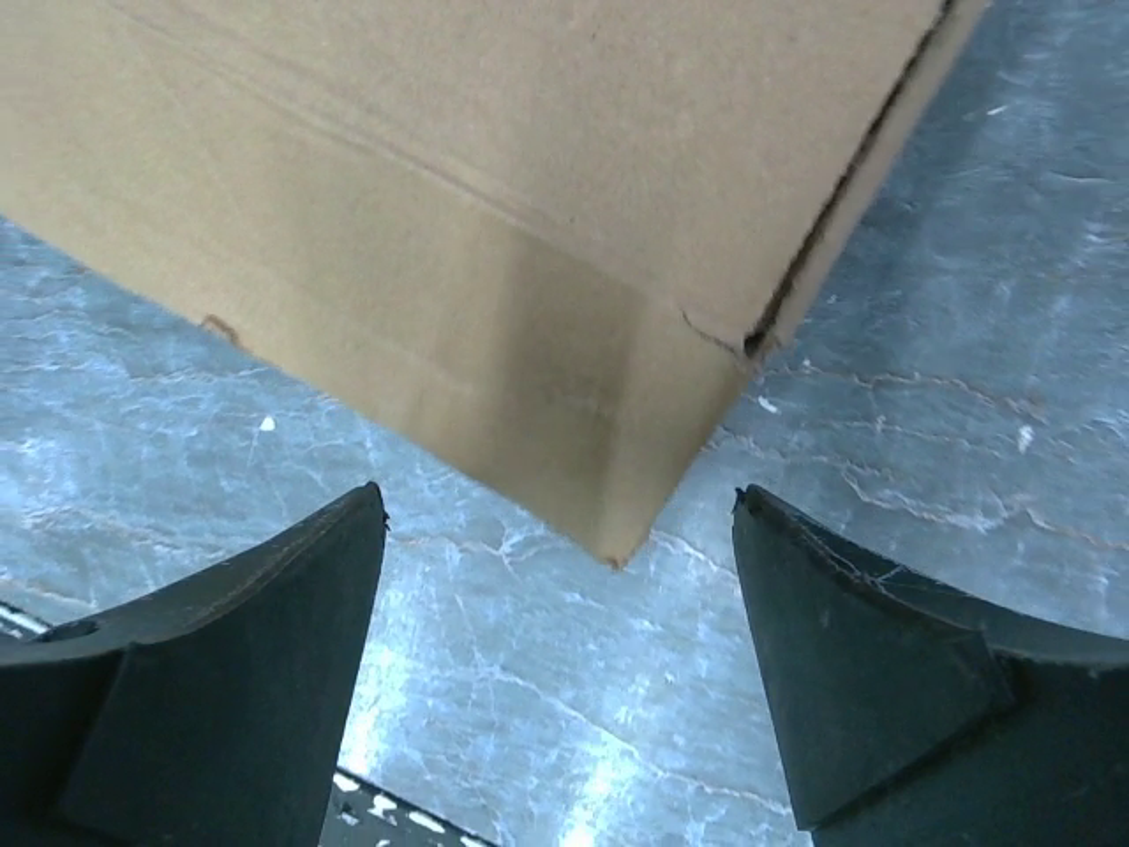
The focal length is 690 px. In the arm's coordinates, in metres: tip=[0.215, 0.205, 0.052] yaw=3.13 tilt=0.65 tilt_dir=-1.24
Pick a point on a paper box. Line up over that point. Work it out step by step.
Paper box: pixel (530, 212)
Where the gripper would land: (555, 503)
Error right in the image ≈ 0.002 m
Error up in the image ≈ 0.060 m
Image right, in the arm's axes = (cos(yaw), sin(yaw)) = (cos(3.13), sin(3.13)) = (-1.000, 0.012)
Image up, in the arm's axes = (-sin(yaw), cos(yaw)) = (-0.012, -1.000)
Move = error right × image right + error up × image up = 0.002 × (-1.000, 0.012) + 0.060 × (-0.012, -1.000) = (-0.003, -0.060) m
Target = tip + move = (0.215, 0.205) + (-0.003, -0.060) = (0.212, 0.145) m
Length of the move = √((-0.003)² + (-0.060)²) = 0.060 m
Lined up already (within 0.02 m)? 0.060 ≥ 0.02, so no
